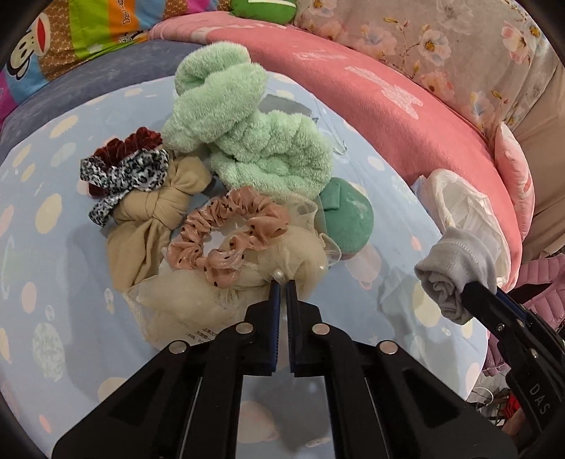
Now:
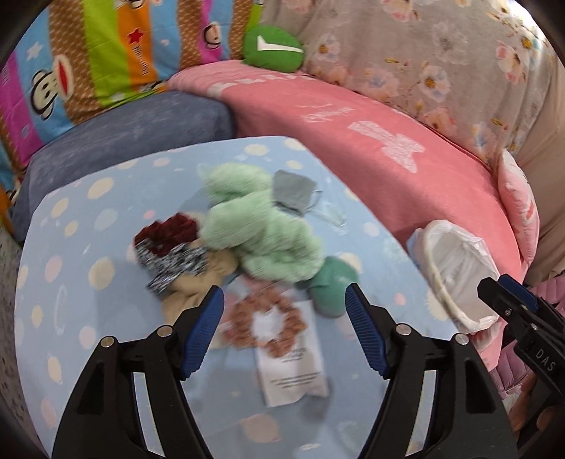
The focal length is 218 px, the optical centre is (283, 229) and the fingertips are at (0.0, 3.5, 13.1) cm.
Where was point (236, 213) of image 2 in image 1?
[212, 85]
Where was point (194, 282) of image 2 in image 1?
[147, 202]
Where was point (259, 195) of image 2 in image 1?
[247, 65]
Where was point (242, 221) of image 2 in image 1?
[220, 95]
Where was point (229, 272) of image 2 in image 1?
[197, 187]
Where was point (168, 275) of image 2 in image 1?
[114, 194]
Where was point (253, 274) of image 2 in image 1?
[233, 187]
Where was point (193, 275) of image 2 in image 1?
[146, 192]
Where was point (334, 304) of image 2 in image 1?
[347, 235]
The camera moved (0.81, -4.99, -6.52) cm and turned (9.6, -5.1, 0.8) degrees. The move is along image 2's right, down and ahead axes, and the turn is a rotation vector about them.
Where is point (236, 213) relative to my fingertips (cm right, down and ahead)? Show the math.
Same point in image 1: (212, 85)
Lens distortion: too large to triangulate
Estimated depth ≈ 18.0 cm
Right of the camera = (x - centre x) * depth / focal length = (236 - 283) * 18.0 / 218 = -3.9 cm
Down from the camera = (y - centre y) * depth / focal length = (213 - 229) * 18.0 / 218 = -1.3 cm
Offset = (right, down, depth) - fingertips = (-3.9, -1.3, 18.0) - (0.0, 3.5, 13.1) = (-3.9, -4.8, 4.9) cm
If I closed now, would that point be between the fingertips? no
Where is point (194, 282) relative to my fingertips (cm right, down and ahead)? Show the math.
Same point in image 1: (147, 202)
Lens distortion: too large to triangulate
Estimated depth ≈ 20.1 cm
Right of the camera ≈ -8.9 cm
Down from the camera ≈ 5.4 cm
Offset = (right, down, depth) - fingertips = (-8.9, 5.4, 20.1) - (0.0, 3.5, 13.1) = (-8.9, 1.9, 7.0) cm
If I closed now, would that point be between the fingertips? no
